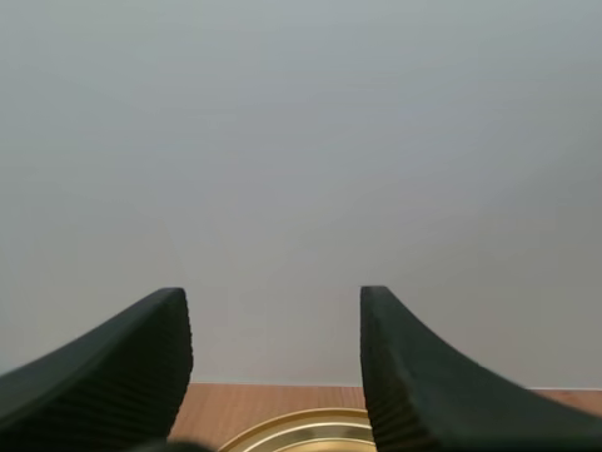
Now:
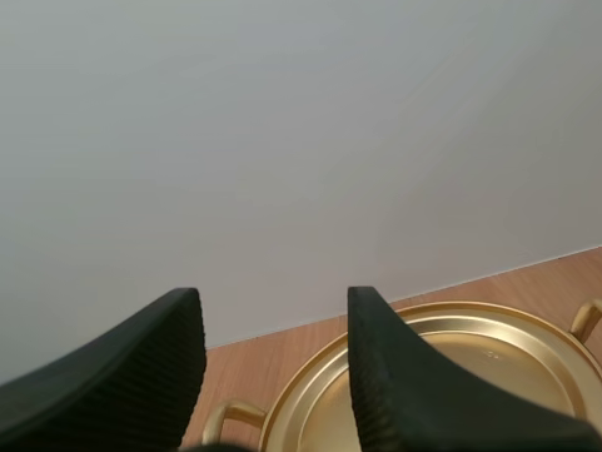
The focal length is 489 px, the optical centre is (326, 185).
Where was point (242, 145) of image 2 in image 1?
[231, 198]
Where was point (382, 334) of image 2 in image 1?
on the gripper
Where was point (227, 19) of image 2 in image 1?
[257, 82]
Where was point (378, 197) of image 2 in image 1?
[342, 284]
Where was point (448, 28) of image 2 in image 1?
[452, 155]
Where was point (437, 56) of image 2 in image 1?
[435, 176]
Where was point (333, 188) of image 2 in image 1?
[303, 263]
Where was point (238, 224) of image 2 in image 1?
[201, 269]
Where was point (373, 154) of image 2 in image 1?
[350, 244]
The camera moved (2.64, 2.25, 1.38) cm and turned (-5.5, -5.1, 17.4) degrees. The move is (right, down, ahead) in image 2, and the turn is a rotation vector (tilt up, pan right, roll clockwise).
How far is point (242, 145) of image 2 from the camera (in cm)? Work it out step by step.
In image 1: (231, 198)
Lens distortion: small
With the camera's turn undone = (231, 198) rotated by (5.5, 5.1, -17.4) degrees = (276, 173)
Parallax in x = 276 - 242 = 34 px
Pixels from centre = 276 - 326 = -50 px
Depth = (focal length × move right - pixels from centre × move ahead) / parallax = (489 × 2.64 - (-50) × 1.38) / 34 = (1290.96 - (-69)) / 34 = 1359.96 / 34 = 40.0 cm
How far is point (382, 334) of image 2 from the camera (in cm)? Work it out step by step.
In image 1: it moves with the camera, so can't triangulate
Estimated depth ≈ 8.9 cm
